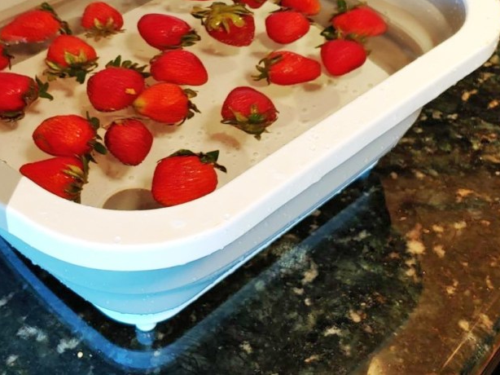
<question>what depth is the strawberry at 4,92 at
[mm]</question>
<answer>705 millimetres</answer>
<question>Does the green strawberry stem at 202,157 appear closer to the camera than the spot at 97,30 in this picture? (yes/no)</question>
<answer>Yes</answer>
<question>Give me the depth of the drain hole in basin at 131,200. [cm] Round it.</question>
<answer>67 centimetres</answer>
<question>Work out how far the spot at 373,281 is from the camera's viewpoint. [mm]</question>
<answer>663 millimetres</answer>
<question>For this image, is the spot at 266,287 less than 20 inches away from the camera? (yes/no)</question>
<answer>No</answer>
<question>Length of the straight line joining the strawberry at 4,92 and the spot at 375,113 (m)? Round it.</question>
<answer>0.23 metres</answer>
